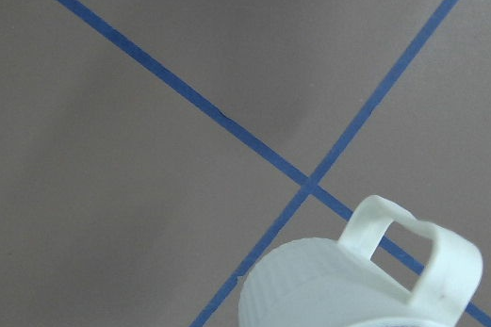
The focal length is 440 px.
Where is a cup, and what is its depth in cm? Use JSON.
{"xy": [316, 293], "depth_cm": 16.5}
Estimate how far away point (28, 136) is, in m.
0.358
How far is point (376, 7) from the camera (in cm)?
35.9
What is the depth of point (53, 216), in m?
0.370
